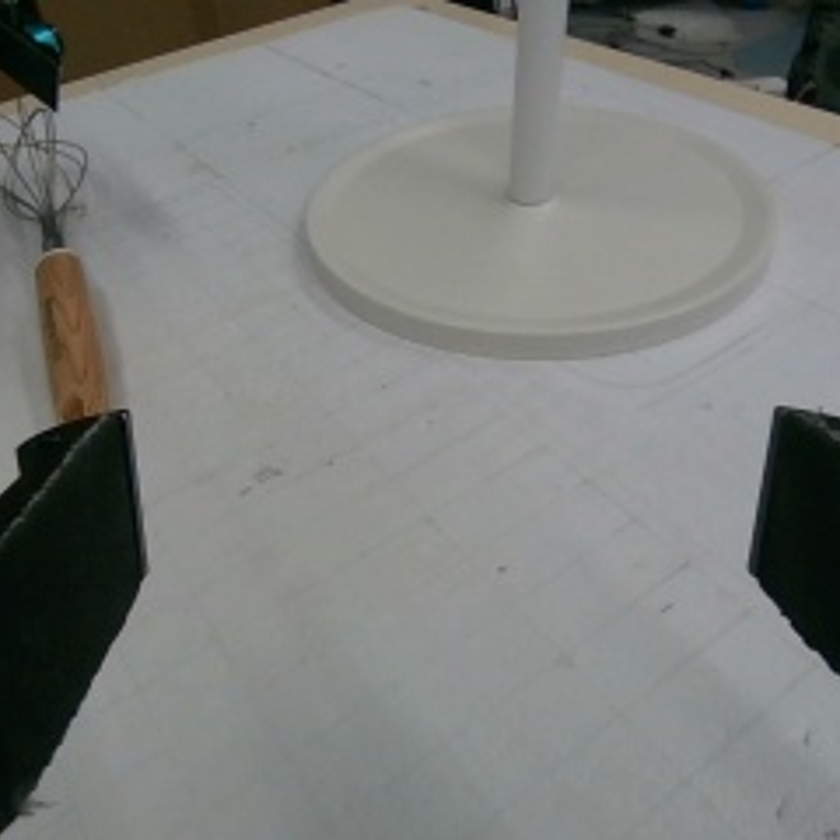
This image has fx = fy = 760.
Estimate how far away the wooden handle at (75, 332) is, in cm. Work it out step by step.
Physical size ≈ 2.1 cm
Edge pixels: (42, 339), (97, 329)
Apparent size = sqrt((97 - 42)^2 + (339 - 329)^2) = 56 px
Distance from the camera = focal length * physical size / apparent size = 760 * 2.1 / 56 = 28.5 cm
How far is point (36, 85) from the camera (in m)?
0.330
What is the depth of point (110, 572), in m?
0.090
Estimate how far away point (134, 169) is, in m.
0.440
